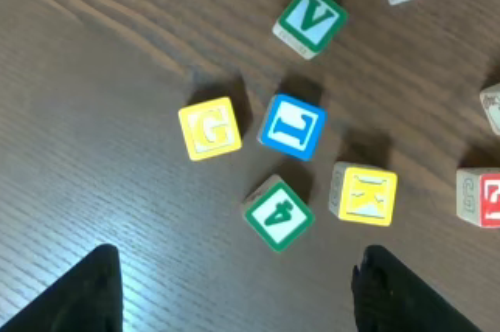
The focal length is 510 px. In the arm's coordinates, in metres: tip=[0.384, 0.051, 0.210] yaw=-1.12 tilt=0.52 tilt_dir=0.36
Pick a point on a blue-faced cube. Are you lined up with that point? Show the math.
Blue-faced cube: at (295, 118)
Going straight down, the gripper lands at: (215, 171)
Gap right in the picture ≈ 0.045 m
Gap up in the picture ≈ 0.033 m
Picture right, in the arm's axes = (cos(yaw), sin(yaw)) = (cos(-1.12), sin(-1.12)) = (0.436, -0.900)
Picture up, in the arm's axes = (-sin(yaw), cos(yaw)) = (0.900, 0.436)
Move = gap right * picture right + gap up * picture up = 0.045 * (0.436, -0.900) + 0.033 * (0.900, 0.436) = (0.049, -0.026) m
Goal = tip + move = (0.384, 0.051) + (0.049, -0.026) = (0.433, 0.025) m
Distance to move = sqrt(0.049^2 + (-0.026)^2) = 0.055 m
Lined up (within 0.02 m)? 0.055 >= 0.02, so no
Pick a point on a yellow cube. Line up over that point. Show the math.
Yellow cube: at (208, 126)
Going straight down, the gripper lands at: (215, 171)
Gap right in the picture ≈ -0.003 m
Gap up in the picture ≈ 0.027 m
Picture right, in the arm's axes = (cos(yaw), sin(yaw)) = (cos(-1.12), sin(-1.12)) = (0.436, -0.900)
Picture up, in the arm's axes = (-sin(yaw), cos(yaw)) = (0.900, 0.436)
Move = gap right * picture right + gap up * picture up = -0.003 * (0.436, -0.900) + 0.027 * (0.900, 0.436) = (0.023, 0.014) m
Goal = tip + move = (0.384, 0.051) + (0.023, 0.014) = (0.407, 0.065) m
Distance to move = sqrt(0.023^2 + 0.014^2) = 0.027 m
Already lined up (within 0.02 m)? 0.027 >= 0.02, so no
